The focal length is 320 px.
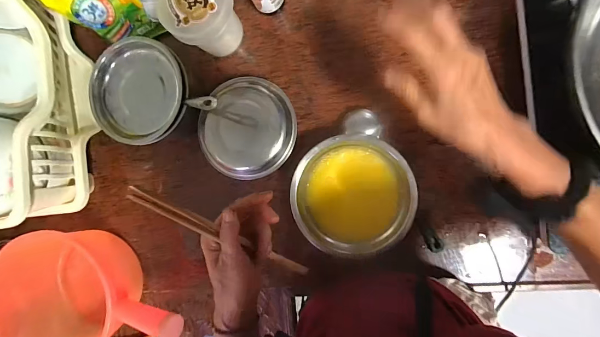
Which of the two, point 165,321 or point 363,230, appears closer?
point 165,321

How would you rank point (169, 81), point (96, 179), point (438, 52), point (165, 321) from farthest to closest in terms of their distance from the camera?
point (96, 179)
point (169, 81)
point (165, 321)
point (438, 52)

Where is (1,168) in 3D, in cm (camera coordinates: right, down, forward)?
(-37.8, 0.0, 40.6)

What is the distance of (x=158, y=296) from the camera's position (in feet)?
1.883

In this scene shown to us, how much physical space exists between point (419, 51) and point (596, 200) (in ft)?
0.650

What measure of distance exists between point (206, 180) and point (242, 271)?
0.406 meters

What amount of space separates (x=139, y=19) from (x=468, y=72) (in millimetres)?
514

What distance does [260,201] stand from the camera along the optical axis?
32.9 centimetres

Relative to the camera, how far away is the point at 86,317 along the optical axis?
62.1 centimetres

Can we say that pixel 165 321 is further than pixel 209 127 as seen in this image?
No

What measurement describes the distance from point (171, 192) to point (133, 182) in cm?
7.7

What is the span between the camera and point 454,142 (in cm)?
28.8

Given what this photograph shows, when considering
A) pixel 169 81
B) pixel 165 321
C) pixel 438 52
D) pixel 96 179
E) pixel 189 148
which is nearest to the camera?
pixel 438 52

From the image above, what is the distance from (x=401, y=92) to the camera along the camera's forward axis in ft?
1.013

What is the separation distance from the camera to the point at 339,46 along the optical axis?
50.9 centimetres

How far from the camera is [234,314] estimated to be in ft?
1.045

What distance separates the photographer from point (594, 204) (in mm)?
273

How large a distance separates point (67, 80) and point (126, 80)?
0.149m

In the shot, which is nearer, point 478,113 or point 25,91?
point 478,113

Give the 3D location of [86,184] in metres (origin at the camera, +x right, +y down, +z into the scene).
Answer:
(-0.353, 0.026, 0.529)

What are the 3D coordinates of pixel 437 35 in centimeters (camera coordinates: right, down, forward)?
(11.4, -11.0, 26.5)

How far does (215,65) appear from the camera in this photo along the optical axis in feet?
1.807

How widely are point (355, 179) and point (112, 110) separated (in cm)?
38.2
